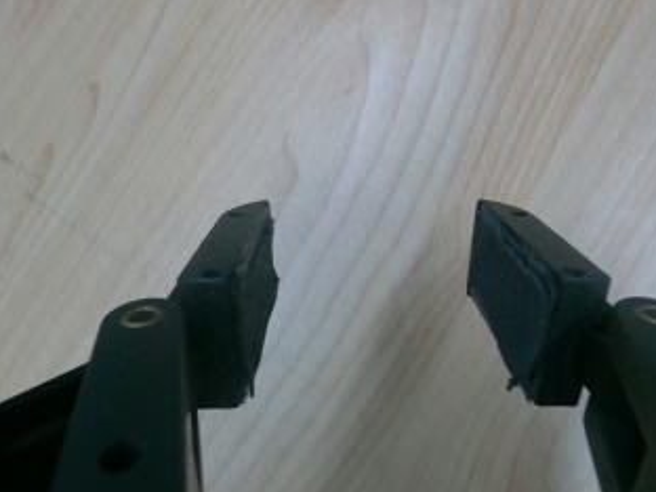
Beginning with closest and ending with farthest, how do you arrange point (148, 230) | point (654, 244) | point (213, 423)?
point (654, 244) < point (213, 423) < point (148, 230)

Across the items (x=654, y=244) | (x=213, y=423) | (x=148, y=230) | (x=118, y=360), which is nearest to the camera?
(x=118, y=360)

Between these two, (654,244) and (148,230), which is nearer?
(654,244)

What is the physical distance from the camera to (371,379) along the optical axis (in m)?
0.141

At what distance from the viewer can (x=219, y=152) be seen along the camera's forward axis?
17.5cm

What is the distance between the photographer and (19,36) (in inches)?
8.68

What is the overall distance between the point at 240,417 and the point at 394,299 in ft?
0.205

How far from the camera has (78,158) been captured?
19.2cm

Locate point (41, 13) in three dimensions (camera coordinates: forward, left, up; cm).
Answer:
(22.1, 13.8, 11.2)

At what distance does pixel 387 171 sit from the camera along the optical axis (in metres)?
0.156

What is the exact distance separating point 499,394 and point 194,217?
119 mm

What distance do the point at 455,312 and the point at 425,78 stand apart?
0.083 metres

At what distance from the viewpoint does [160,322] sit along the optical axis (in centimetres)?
7.2

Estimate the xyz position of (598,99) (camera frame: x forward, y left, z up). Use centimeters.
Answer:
(14.4, -8.7, 4.7)

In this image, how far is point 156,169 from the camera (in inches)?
7.09

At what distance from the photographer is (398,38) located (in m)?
0.168

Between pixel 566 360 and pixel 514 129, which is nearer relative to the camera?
pixel 566 360

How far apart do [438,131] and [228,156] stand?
7.8cm

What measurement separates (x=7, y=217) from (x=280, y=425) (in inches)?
5.75

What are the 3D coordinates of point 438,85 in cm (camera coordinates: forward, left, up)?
(15.9, -3.9, 5.7)

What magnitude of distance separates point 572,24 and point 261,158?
0.387ft

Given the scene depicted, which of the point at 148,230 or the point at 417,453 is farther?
the point at 148,230

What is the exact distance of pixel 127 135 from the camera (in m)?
0.188
